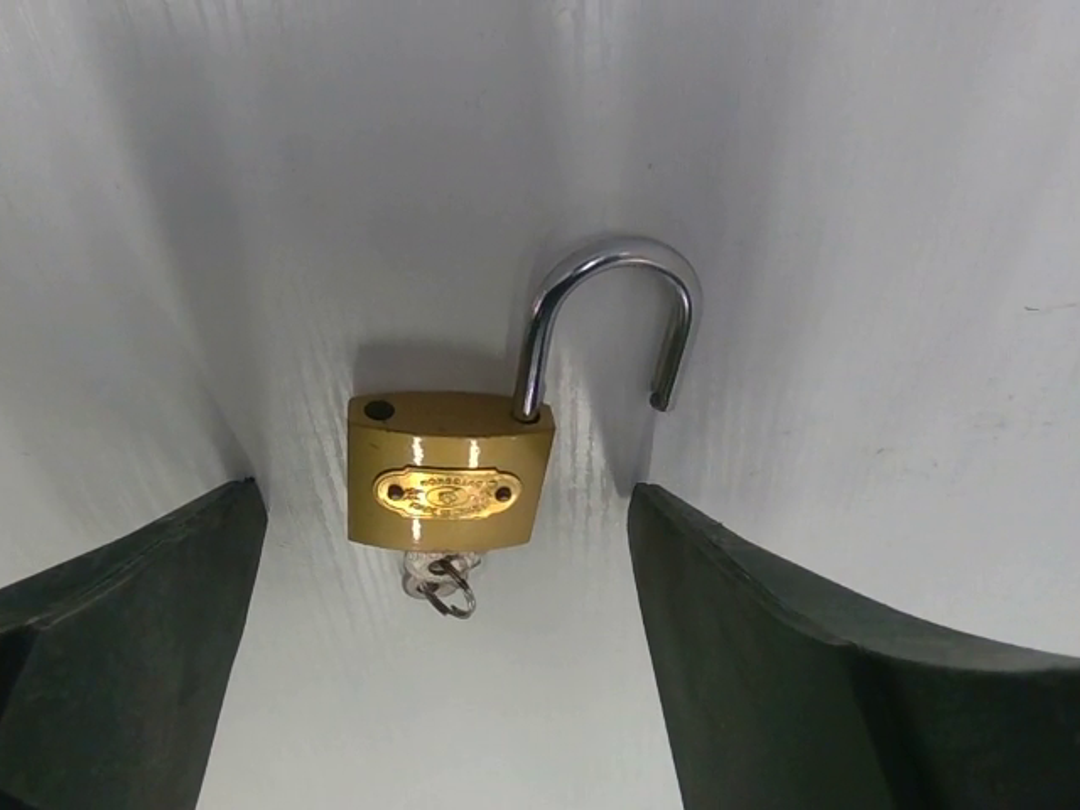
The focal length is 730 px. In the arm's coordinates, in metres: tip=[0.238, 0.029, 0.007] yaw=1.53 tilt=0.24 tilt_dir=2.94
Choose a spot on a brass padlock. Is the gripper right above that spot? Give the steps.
Brass padlock: pixel (448, 448)
Where the gripper would land: (447, 493)
Error right in the picture ≈ 0.000 m
Error up in the picture ≈ 0.022 m
Picture right, in the arm's axes = (cos(yaw), sin(yaw)) = (cos(1.53), sin(1.53)) = (0.041, 0.999)
Picture up, in the arm's axes = (-sin(yaw), cos(yaw)) = (-0.999, 0.041)
Move = error right × picture right + error up × picture up = 0.000 × (0.041, 0.999) + 0.022 × (-0.999, 0.041) = (-0.022, 0.001) m
Target = tip + move = (0.238, 0.029) + (-0.022, 0.001) = (0.216, 0.030) m
Length of the move = √((-0.022)² + 0.001²) = 0.022 m
Lined up (within 0.02 m)? 0.022 ≥ 0.02, so no
